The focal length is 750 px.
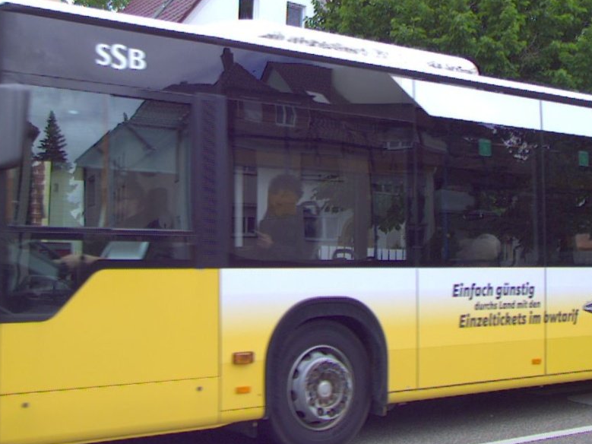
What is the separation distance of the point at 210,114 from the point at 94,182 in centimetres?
94

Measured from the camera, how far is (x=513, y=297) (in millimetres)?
6518

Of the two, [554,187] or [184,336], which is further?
[554,187]

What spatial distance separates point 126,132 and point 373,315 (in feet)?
7.58

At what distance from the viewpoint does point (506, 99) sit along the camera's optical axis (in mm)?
6626

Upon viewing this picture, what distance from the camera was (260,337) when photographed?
5.05 m

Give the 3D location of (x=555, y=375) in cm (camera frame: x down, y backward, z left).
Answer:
(130, -684, -228)

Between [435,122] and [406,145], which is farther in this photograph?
[406,145]

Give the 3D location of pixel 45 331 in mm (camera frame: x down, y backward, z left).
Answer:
(644, -4446, 1540)

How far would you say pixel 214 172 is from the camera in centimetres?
507

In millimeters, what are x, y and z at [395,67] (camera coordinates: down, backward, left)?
(-1147, -5911, -752)

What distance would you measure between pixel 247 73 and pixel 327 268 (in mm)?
1418

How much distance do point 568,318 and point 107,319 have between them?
430 centimetres

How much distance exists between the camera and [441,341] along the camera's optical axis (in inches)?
236

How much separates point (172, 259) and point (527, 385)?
3.41m

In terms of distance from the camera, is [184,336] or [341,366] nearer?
[184,336]

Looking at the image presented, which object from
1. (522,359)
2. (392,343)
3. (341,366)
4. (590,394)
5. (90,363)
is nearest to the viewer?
(90,363)

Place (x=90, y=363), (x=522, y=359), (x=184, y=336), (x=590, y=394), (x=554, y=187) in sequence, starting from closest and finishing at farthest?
(x=90, y=363)
(x=184, y=336)
(x=522, y=359)
(x=590, y=394)
(x=554, y=187)

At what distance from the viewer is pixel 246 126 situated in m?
5.15

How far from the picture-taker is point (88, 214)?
4.45 meters

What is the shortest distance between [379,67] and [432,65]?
0.73 metres

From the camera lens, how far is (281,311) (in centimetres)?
513

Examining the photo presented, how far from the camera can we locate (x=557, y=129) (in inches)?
275
